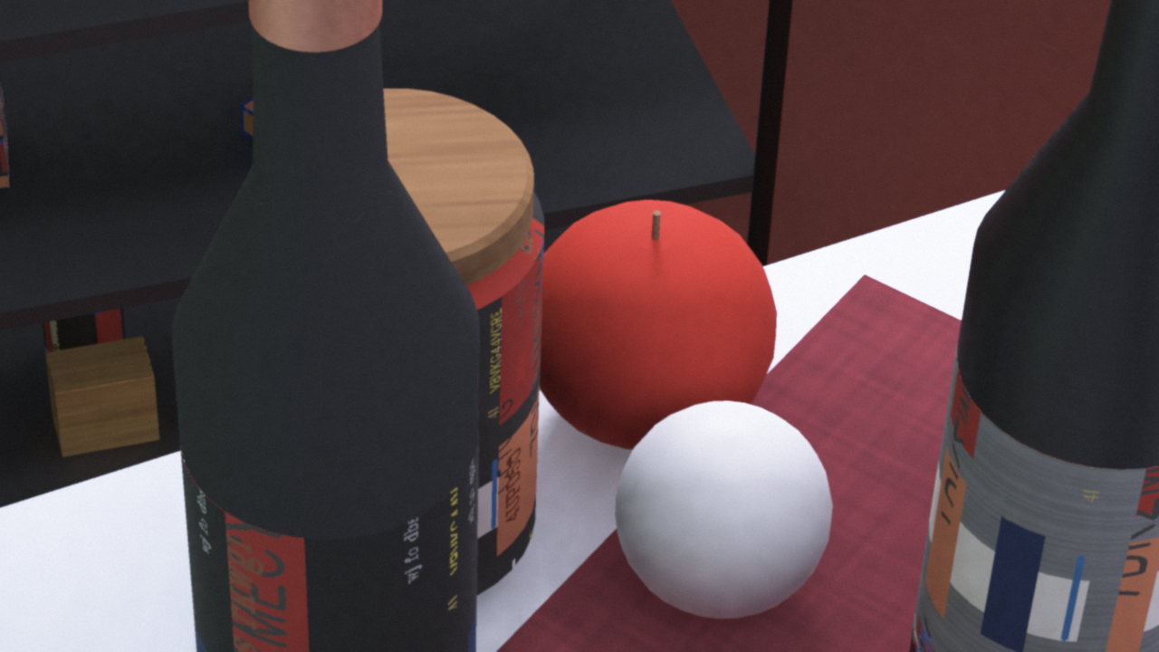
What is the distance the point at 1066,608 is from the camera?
830mm

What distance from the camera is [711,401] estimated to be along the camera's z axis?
965mm

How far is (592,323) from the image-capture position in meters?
0.957

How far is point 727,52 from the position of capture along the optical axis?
2686mm

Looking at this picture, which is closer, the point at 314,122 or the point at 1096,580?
the point at 314,122

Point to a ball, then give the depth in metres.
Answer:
[723,510], 0.908 metres

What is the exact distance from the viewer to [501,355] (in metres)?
0.887

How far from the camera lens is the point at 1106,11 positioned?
274.5 cm

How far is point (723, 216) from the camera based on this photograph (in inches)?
99.50

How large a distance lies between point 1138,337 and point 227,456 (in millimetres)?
225

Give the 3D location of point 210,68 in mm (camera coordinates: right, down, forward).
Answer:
(-268, -187, 2265)

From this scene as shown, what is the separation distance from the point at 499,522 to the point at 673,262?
0.322 feet

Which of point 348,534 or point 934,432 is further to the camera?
point 934,432

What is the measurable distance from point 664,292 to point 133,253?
1208 millimetres

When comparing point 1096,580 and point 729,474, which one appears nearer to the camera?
point 1096,580

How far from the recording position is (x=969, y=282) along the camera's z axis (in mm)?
803

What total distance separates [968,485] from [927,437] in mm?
186

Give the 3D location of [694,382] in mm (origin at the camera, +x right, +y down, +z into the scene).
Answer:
(36, 17, 958)
